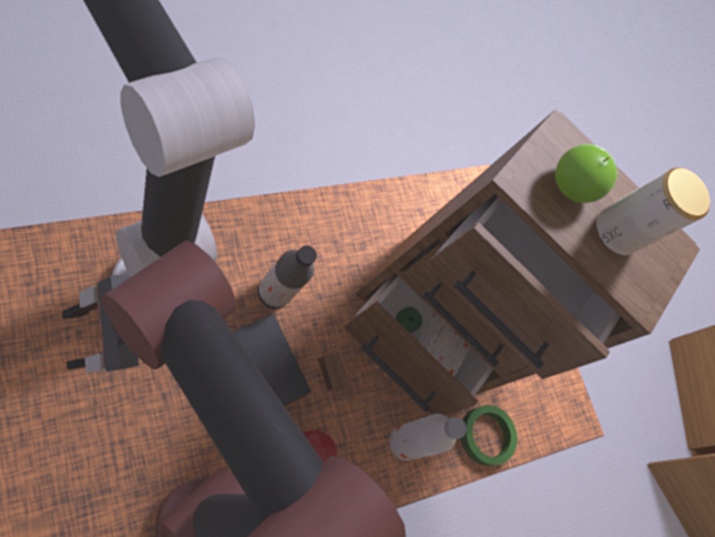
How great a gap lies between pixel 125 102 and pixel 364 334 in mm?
614

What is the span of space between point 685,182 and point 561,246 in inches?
6.11

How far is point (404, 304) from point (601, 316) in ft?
1.34

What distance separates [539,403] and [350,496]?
32.90 inches

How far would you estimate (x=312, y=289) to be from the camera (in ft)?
4.13

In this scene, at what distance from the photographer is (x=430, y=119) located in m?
2.33

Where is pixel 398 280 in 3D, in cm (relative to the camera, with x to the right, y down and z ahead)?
(6.8, 1.9, 118.6)

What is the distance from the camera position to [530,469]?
2031mm

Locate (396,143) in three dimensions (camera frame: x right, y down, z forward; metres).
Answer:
(0.122, -0.393, 2.244)

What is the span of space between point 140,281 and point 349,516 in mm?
310

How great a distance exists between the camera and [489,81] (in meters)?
2.49

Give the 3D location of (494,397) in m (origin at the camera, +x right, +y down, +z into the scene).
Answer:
(0.250, 0.235, 1.322)

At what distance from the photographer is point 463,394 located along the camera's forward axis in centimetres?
113.1

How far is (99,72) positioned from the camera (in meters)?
1.95

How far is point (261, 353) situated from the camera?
1140 millimetres

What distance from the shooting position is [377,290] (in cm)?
128.9

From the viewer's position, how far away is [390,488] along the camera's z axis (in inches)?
46.88

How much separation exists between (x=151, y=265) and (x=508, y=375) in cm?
63.9
